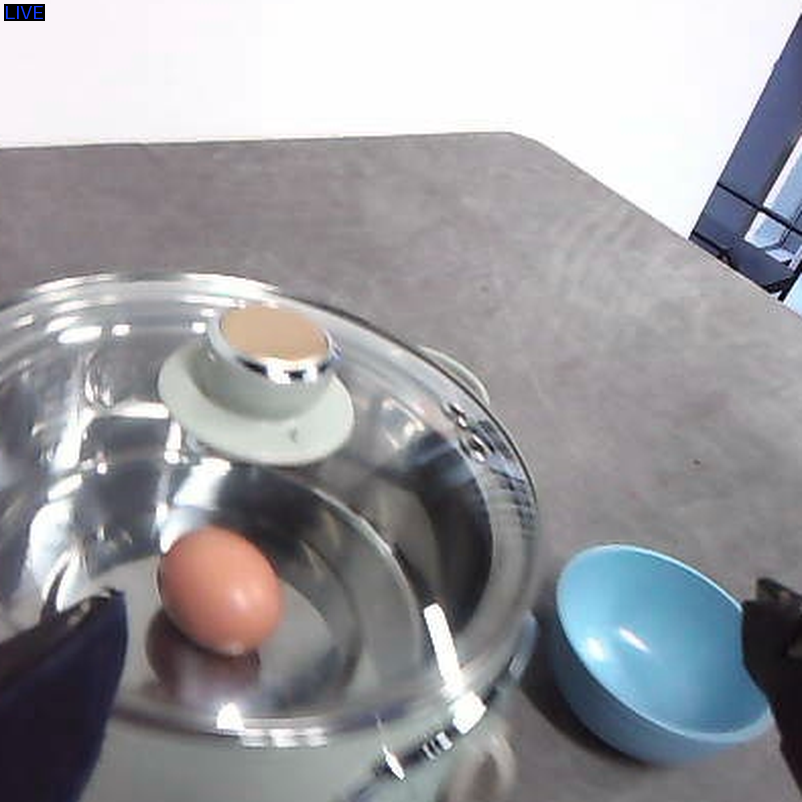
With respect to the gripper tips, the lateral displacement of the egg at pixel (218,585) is 8.7cm to the left.
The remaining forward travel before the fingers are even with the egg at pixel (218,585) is 20.5cm.
